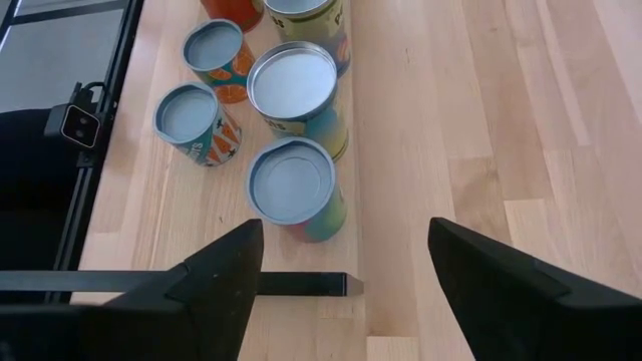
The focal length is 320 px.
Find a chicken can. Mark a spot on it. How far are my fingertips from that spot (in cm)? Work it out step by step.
Where the fingertips would meet: pixel (353, 235), depth ≈ 10.9 cm
Chicken can: pixel (295, 196), depth ≈ 22.7 cm
Ahead = object depth − fingertip depth = 22.7 − 10.9 = 11.8 cm
Right of the fingertips ≈ -2.9 cm
Down from the fingertips ≈ -0.7 cm
Distance = √(ahead² + right² + down²) = √(11.8² + (-2.9)² + (-0.7)²) = 12.2 cm
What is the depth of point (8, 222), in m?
0.42
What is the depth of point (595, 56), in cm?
35.8
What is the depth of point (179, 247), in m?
0.31
